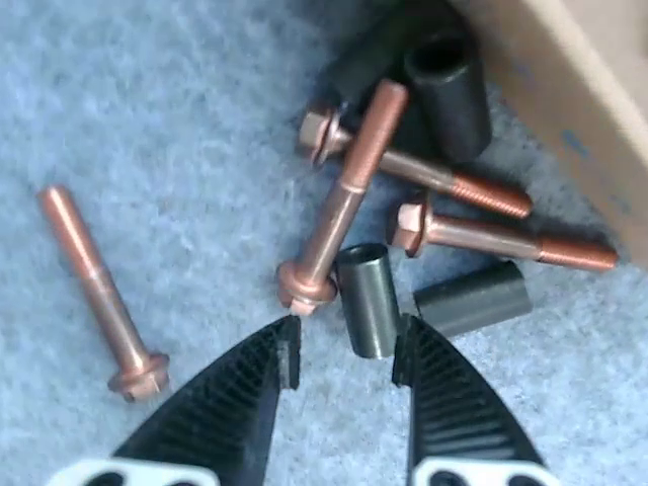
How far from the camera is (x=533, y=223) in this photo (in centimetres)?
15.0

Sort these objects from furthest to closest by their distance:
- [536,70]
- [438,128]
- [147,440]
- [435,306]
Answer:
1. [435,306]
2. [438,128]
3. [536,70]
4. [147,440]

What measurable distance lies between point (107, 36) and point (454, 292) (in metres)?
0.13

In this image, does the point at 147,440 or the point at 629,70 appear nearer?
the point at 147,440

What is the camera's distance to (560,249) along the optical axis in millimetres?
147

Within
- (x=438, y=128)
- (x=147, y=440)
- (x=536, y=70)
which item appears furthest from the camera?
(x=438, y=128)

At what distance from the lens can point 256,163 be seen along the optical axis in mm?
143

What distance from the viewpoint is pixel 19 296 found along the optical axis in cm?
15.5

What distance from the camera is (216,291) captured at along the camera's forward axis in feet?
0.51

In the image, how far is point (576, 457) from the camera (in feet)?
0.59

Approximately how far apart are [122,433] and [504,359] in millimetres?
145

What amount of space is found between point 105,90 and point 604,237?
6.44 inches

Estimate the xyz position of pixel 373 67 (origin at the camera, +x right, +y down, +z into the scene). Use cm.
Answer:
(1.0, -4.7, 12.1)

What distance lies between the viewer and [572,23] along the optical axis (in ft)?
0.28

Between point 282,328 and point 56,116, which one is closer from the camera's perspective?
point 282,328

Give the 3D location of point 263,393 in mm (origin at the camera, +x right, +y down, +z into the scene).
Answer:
(-15, 32, 99)

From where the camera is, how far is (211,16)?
0.13m

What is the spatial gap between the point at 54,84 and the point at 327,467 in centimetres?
16.2

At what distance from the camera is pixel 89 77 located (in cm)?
13.4

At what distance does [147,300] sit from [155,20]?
87 mm

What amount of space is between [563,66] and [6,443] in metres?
0.22

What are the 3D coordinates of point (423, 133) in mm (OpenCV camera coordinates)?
(27, -34, 140)

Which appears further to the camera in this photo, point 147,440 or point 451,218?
point 451,218
